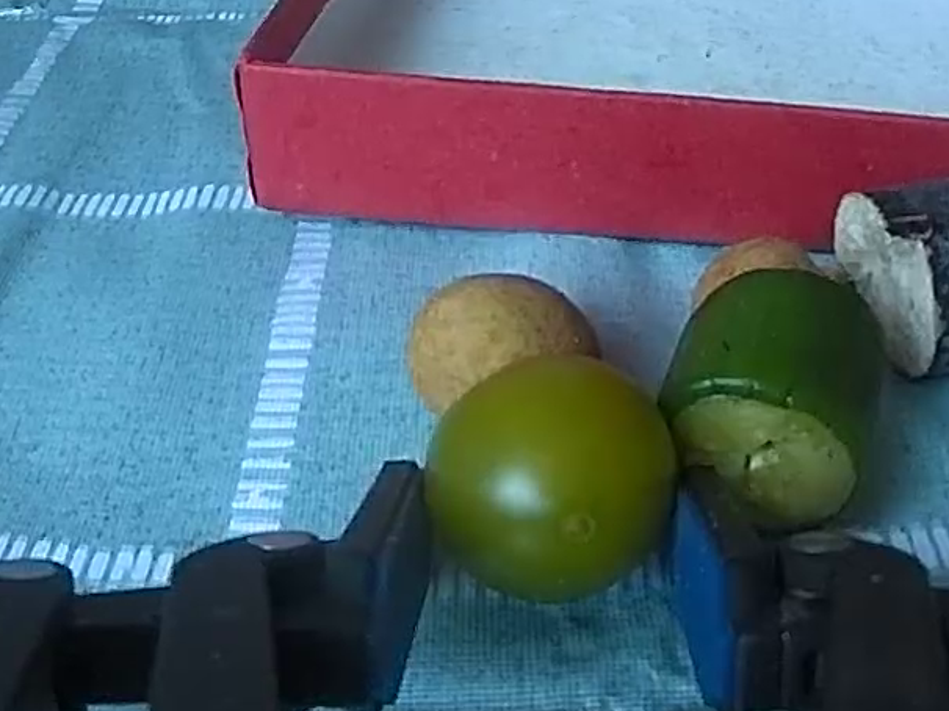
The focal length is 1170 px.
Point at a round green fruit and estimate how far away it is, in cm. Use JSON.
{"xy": [550, 476], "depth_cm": 13.3}
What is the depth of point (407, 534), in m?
0.124
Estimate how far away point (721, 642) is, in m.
0.104
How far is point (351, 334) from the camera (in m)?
0.214
